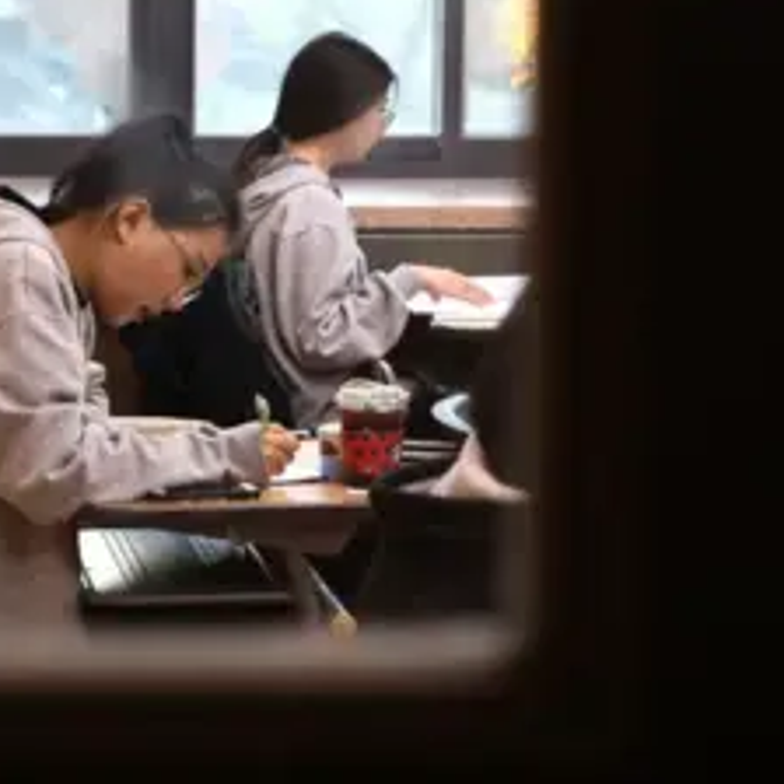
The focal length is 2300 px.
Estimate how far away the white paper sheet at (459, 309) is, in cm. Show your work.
Opposite edges: (406, 304), (515, 301)
True size ≈ 17.2 cm
Apparent size = √((515 - 406)² + (304 - 301)²) = 109 px
Depth = focal length · true size / apparent size = 2300 · 17.2 / 109 = 362.9 cm
